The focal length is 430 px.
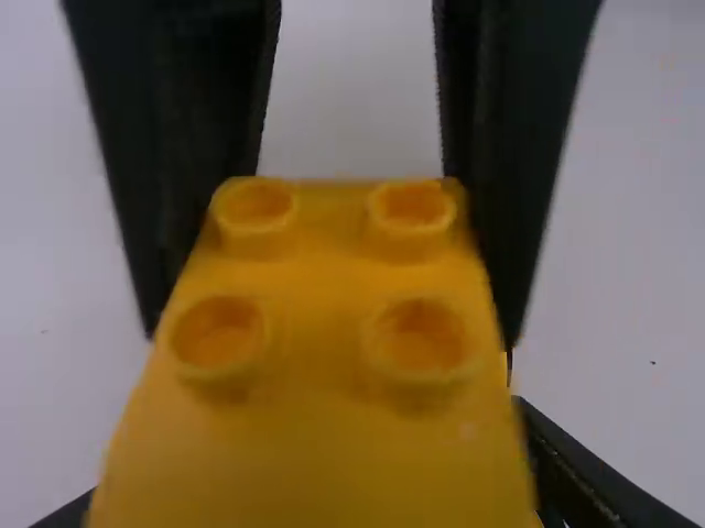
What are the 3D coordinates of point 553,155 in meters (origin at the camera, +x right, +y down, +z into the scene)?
(0.020, -0.012, 0.045)

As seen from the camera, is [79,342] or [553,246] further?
[553,246]

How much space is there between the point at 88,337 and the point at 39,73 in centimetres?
16.3

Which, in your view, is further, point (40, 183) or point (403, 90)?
point (403, 90)

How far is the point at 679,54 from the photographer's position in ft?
0.697

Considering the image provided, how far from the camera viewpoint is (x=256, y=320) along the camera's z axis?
56 millimetres

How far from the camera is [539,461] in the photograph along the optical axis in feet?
0.238

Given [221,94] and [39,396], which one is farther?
[39,396]

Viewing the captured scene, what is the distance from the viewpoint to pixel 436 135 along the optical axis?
0.171 m

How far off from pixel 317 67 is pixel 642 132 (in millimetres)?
145

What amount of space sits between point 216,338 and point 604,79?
0.711 ft

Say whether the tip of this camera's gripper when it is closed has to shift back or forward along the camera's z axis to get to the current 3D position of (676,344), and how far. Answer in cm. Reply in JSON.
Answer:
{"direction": "forward", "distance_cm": 2.0}

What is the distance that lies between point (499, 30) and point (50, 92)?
223mm

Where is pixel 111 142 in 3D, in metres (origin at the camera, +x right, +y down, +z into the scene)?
(-0.029, -0.015, 0.050)

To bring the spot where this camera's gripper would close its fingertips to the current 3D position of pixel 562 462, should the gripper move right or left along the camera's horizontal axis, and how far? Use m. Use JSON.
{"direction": "right", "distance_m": 0.030}

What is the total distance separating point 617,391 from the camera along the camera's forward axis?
0.107 metres

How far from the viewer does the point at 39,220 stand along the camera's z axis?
0.471 ft

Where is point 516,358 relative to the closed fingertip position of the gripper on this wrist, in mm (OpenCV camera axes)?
(40, -11, 17)

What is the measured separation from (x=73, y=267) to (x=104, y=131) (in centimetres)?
10.2

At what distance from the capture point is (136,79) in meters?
0.047

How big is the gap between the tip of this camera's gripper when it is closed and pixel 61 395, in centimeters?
7.6

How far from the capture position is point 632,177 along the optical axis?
0.512 ft

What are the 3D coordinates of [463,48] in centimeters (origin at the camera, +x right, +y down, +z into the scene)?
(1.7, -3.7, 7.2)

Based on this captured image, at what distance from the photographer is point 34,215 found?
14.5 cm

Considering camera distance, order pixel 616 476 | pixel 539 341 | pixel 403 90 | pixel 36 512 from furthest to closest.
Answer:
pixel 403 90, pixel 539 341, pixel 36 512, pixel 616 476

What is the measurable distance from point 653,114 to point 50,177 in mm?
242

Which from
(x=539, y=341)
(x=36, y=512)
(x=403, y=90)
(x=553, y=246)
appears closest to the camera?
(x=36, y=512)
